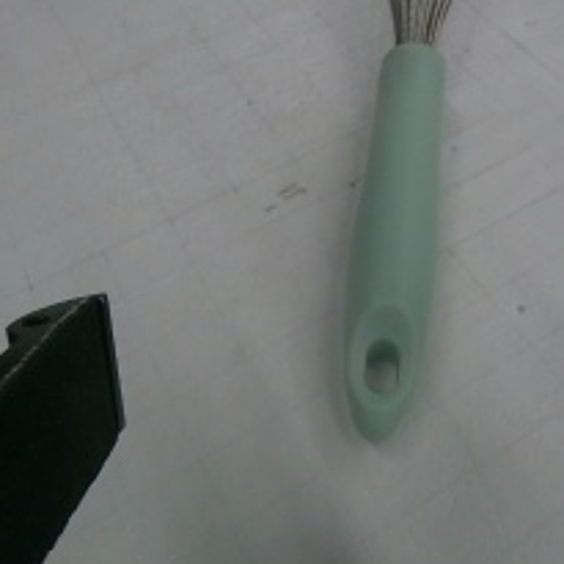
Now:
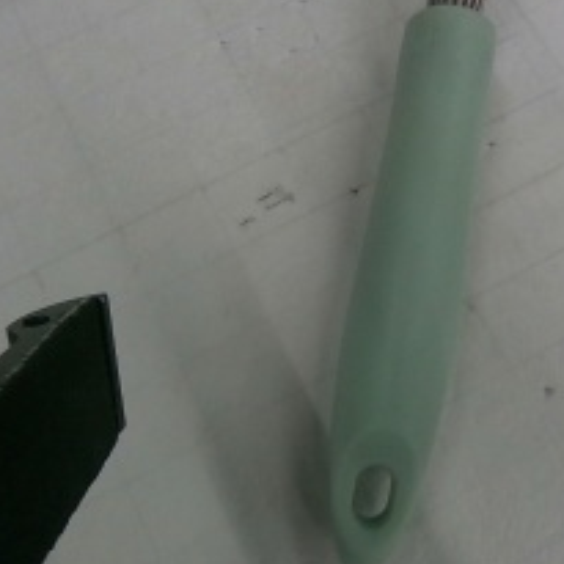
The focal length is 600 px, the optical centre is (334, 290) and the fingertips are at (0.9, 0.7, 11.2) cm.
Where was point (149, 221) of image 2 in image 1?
[194, 212]
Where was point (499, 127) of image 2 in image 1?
[458, 137]
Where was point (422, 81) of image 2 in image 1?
[394, 88]
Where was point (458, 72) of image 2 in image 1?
[419, 80]
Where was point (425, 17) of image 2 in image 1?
[393, 53]
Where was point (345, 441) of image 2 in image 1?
[357, 316]
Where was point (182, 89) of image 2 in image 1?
[220, 129]
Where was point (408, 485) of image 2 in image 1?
[410, 356]
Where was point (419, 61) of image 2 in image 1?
[391, 78]
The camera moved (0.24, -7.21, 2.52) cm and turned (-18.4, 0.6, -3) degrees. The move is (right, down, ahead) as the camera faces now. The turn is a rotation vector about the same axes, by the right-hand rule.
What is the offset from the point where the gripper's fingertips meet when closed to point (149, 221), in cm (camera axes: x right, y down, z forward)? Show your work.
Match in image 1: (194, 212)
Lens distortion: small
Corrected for the turn = (194, 212) rotated by (18.4, -0.6, 3) degrees = (183, -9)
Parallax in y = -9 - 221 = -230 px
Pixels from centre = -9 - 290 = -299 px
Depth = (focal length * move down - pixels from centre * move ahead) / parallax = (600 * (-7.21) - (-299) * 2.52) / (-230) = (-4326 - (-753.48)) / (-230) = -3572.52 / (-230) = 15.5 cm
Right of the camera = (x - centre x) * depth / focal length = (149 - 334) * 15.5 / 600 = -4.8 cm
Down from the camera = (y - centre y) * depth / focal length = (221 - 290) * 15.5 / 600 = -1.8 cm
Offset = (right, down, depth) - fingertips = (-4.8, -1.8, 15.5) - (0.9, 0.7, 11.2) = (-5.7, -2.5, 4.3) cm
Between the fingers? no
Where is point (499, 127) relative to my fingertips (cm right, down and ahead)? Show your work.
Match in image 1: (458, 137)
Lens distortion: small
Corrected for the turn = (458, 137) rotated by (18.4, -0.6, 3) degrees = (484, -86)
Parallax in y = -86 - 127 = -213 px
Pixels from centre = -86 - 290 = -376 px
Depth = (focal length * move down - pixels from centre * move ahead) / parallax = (600 * (-7.21) - (-376) * 2.52) / (-213) = (-4326 - (-947.52)) / (-213) = -3378.48 / (-213) = 15.9 cm
Right of the camera = (x - centre x) * depth / focal length = (499 - 334) * 15.9 / 600 = 4.4 cm
Down from the camera = (y - centre y) * depth / focal length = (127 - 290) * 15.9 / 600 = -4.3 cm
Offset = (right, down, depth) - fingertips = (4.4, -4.3, 15.9) - (0.9, 0.7, 11.2) = (3.5, -5.0, 4.7) cm
Between the fingers? no
